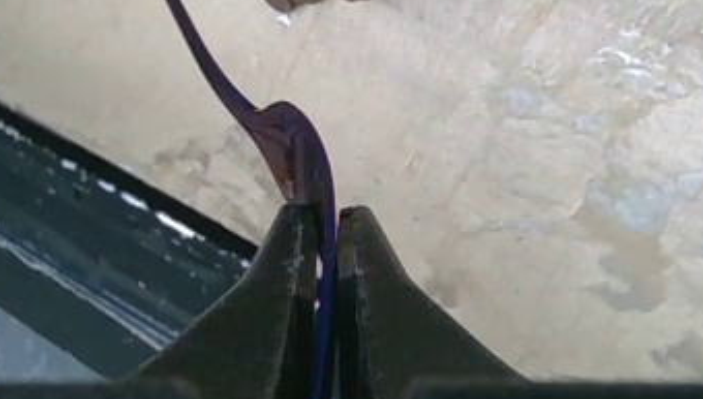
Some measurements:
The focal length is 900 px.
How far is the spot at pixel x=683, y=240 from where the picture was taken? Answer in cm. About 26.1 cm from the camera.
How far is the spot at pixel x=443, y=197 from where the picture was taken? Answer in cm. About 29.5 cm from the camera.
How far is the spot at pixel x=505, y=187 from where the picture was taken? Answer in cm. About 28.1 cm from the camera.
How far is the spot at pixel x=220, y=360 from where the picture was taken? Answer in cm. About 8.4 cm from the camera.
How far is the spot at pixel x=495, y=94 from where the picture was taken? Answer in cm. About 26.8 cm from the camera.
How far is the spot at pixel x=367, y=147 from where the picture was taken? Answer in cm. About 30.0 cm from the camera.
